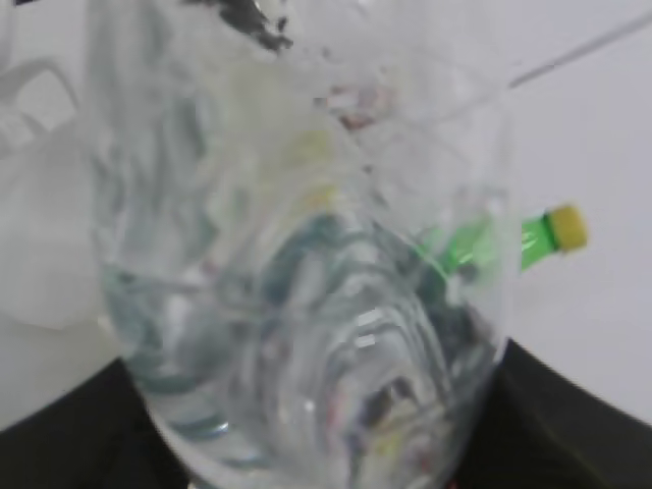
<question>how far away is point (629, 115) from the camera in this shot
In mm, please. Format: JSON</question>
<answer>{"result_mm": 399}</answer>
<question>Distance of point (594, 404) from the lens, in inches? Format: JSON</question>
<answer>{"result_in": 2.9}</answer>
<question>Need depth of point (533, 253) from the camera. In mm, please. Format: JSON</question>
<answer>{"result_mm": 355}</answer>
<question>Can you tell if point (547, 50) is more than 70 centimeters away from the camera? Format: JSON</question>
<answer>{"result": false}</answer>
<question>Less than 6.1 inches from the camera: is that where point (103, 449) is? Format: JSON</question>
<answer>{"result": true}</answer>
